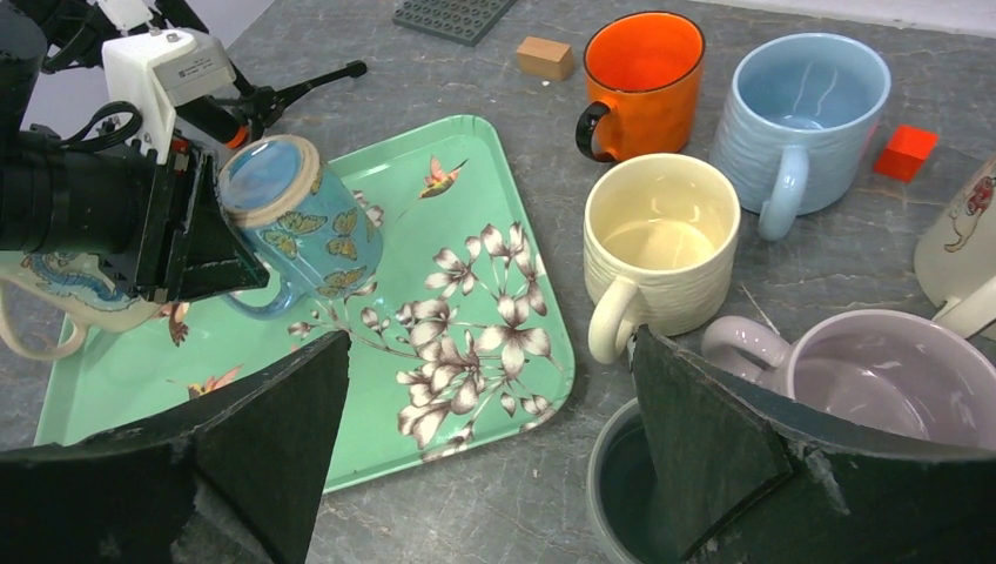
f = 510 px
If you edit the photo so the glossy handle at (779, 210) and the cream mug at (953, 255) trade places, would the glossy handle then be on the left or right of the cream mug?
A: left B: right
B

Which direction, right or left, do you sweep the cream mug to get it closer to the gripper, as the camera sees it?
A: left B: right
A

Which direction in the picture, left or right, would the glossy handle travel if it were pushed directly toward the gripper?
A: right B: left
B

